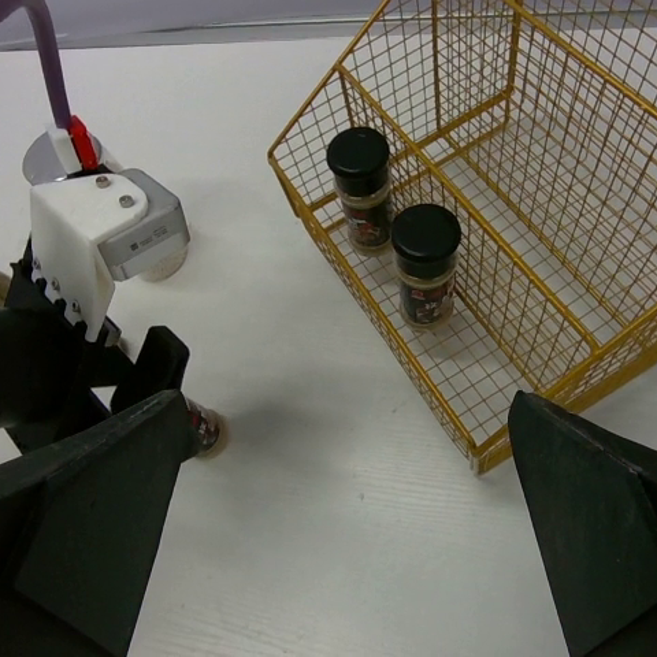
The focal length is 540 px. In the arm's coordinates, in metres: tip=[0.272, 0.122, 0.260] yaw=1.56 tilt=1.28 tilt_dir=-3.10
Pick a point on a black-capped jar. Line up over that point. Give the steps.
Black-capped jar: pixel (426, 232)
Going straight down, the gripper lands at: (423, 503)
Gap right in the picture ~ 0.022 m
Gap up in the picture ~ 0.133 m
Picture right, in the arm's axes = (cos(yaw), sin(yaw)) = (cos(1.56), sin(1.56)) = (0.011, 1.000)
Picture up, in the arm's axes = (-sin(yaw), cos(yaw)) = (-1.000, 0.011)
Move = gap right * picture right + gap up * picture up = 0.022 * (0.011, 1.000) + 0.133 * (-1.000, 0.011) = (-0.133, 0.023) m
Target = tip + move = (0.272, 0.122) + (-0.133, 0.023) = (0.139, 0.145) m
Distance to move = sqrt((-0.133)**2 + 0.023**2) = 0.135 m
Lined up to begin with (within 0.02 m)? 0.135 >= 0.02, so no
